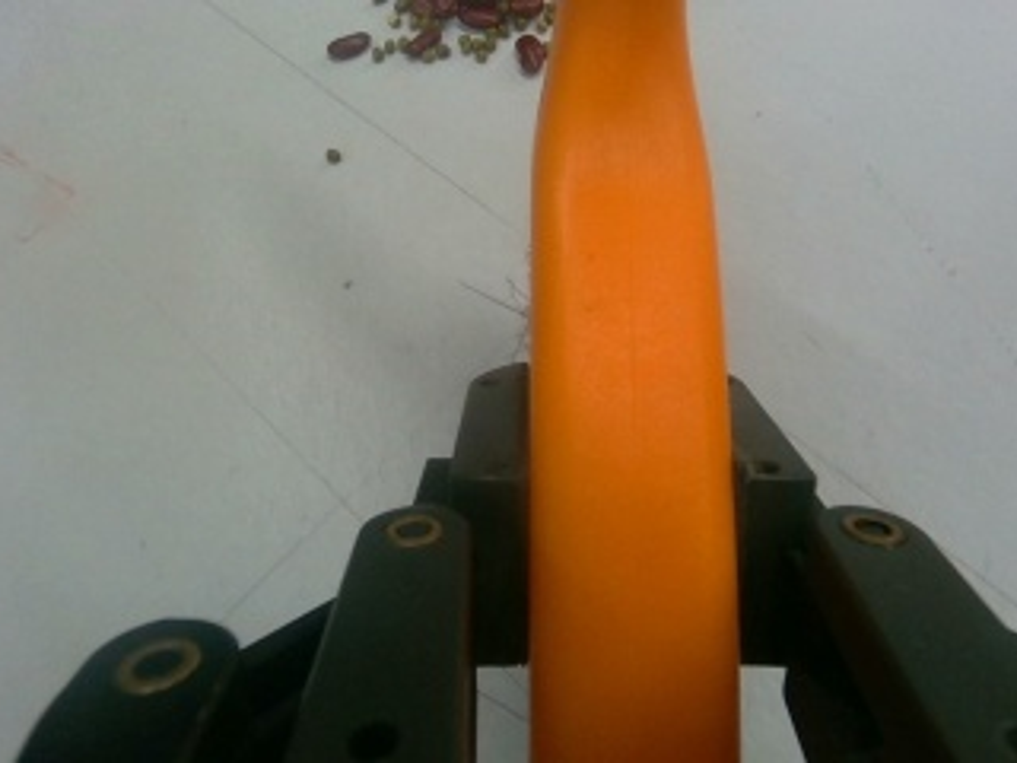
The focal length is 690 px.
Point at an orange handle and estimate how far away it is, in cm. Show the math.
Position in the image: (630, 462)
Endpoints: (535, 381), (723, 381)
Size in pixels = 723 - 535 = 188 px
True size ≈ 2.1 cm
Depth = focal length * true size / size in pixels = 690 * 2.1 / 188 = 7.7 cm
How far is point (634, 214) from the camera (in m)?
0.08
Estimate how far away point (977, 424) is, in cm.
18.1
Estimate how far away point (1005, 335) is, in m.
0.19
